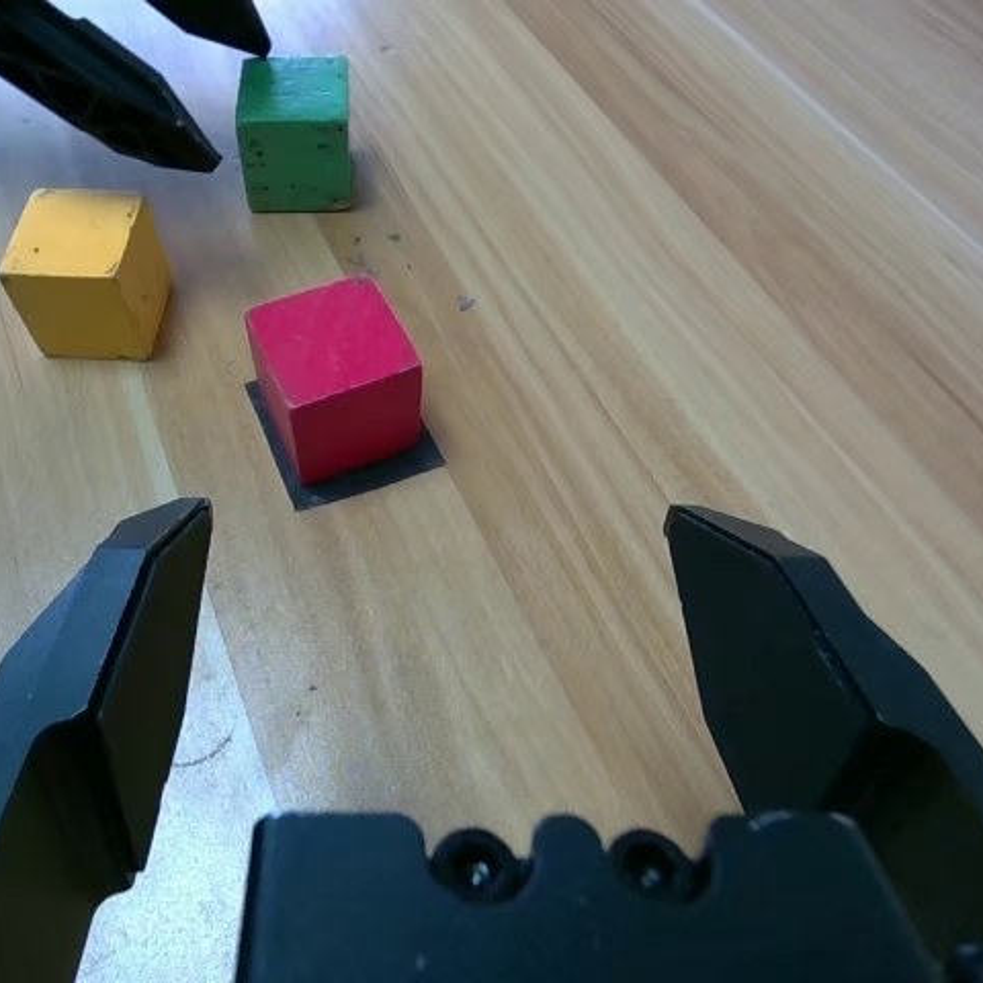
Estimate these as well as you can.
[request] Does the green block located at <293, 103> measure less than 8 cm from side to side? Reply YES or NO.
[reply] YES
[request] Not the length, the width: how wide is the yellow block located at <84, 267>?
[reply] about 5.7 cm
[request] Whats the length of the green block located at <293, 103>
[reply] about 5.4 cm
[request] The red block located at <338, 373> and the green block located at <293, 103>: distance?
[reply] about 12.6 cm
[request] Please tell me the depth of the green block located at <293, 103> as seen from the camera.
[reply] about 28.8 cm
